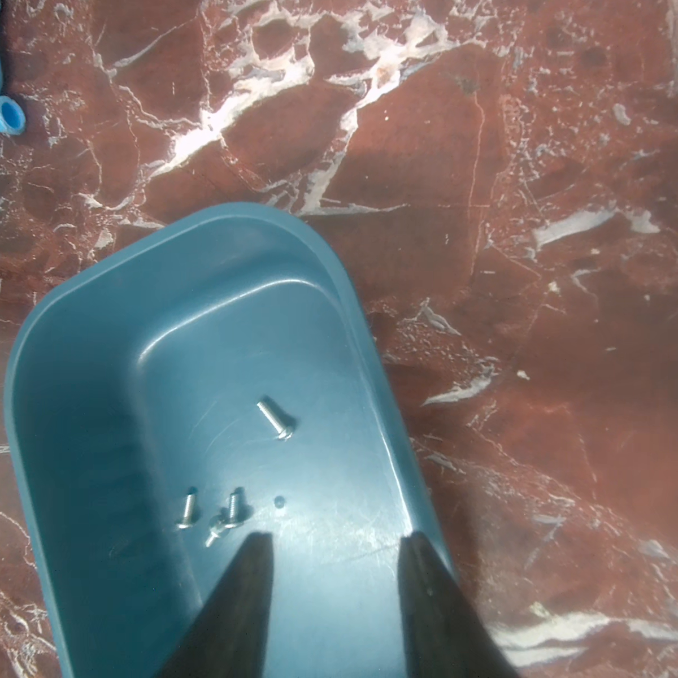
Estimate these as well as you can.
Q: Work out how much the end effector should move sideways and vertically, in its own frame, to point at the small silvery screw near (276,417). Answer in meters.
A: Move 0.032 metres to the left and 0.040 metres down.
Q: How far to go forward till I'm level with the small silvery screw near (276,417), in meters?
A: 0.101 metres along the approach axis.
